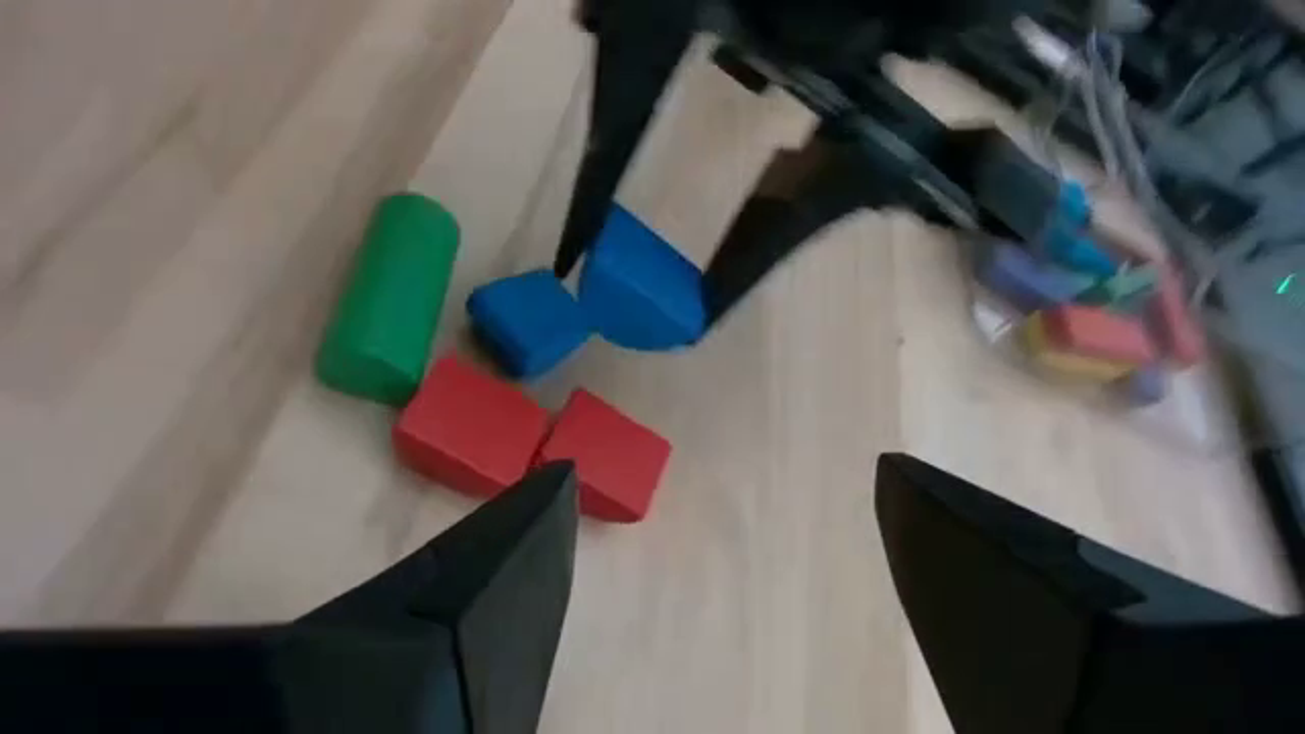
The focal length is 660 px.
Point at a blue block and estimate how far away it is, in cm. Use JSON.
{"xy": [641, 284], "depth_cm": 17.8}
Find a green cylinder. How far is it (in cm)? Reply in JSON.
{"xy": [374, 353], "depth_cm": 18.2}
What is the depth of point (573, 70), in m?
0.314
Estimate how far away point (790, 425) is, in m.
0.275
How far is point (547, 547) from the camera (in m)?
0.084
